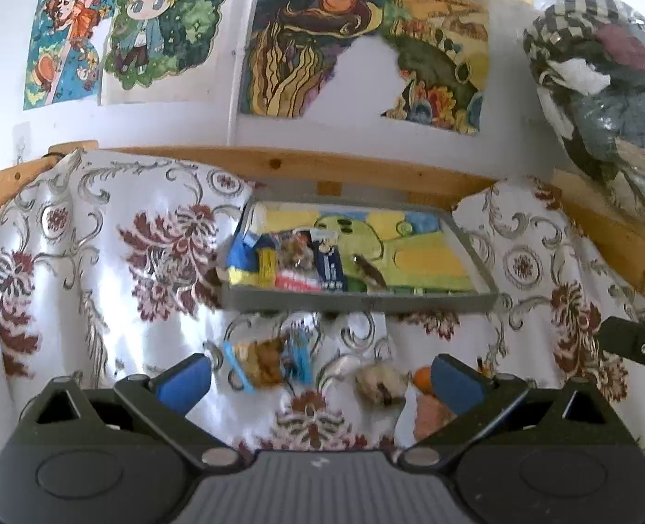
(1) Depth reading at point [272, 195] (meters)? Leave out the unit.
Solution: 0.595
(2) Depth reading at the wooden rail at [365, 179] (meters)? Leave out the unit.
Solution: 0.653
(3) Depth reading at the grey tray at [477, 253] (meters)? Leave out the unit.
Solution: 0.499
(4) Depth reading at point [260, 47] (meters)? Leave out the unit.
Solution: 0.583
